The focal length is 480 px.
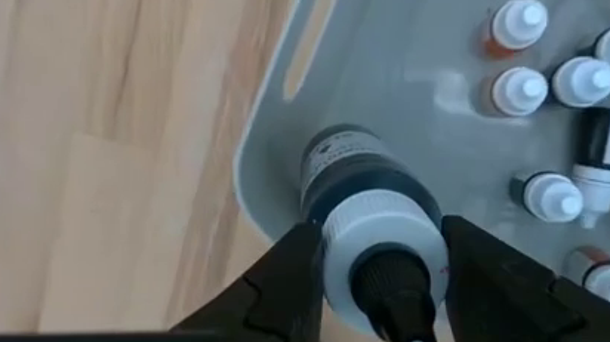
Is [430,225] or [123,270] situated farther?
[123,270]

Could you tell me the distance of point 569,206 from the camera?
7.02 inches

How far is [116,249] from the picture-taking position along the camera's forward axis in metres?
0.248

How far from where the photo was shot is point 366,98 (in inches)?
8.44

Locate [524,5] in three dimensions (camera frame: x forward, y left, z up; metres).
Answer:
(0.172, -0.083, 0.062)

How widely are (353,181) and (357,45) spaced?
0.116m

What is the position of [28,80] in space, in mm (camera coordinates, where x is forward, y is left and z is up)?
(249, 139, 46)

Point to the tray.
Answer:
(305, 9)

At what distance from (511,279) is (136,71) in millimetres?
210

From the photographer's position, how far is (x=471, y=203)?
21.0cm

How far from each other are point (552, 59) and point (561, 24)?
0.051 feet

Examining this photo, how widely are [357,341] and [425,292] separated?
0.511 ft

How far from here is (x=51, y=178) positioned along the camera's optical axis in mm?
252

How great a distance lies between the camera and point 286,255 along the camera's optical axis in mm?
83

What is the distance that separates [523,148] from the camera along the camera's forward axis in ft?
0.666

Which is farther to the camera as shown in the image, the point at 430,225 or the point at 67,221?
the point at 67,221

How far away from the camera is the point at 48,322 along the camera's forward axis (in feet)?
0.861

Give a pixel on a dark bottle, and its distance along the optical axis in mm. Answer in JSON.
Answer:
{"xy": [363, 202], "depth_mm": 102}

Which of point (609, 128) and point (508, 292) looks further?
point (609, 128)
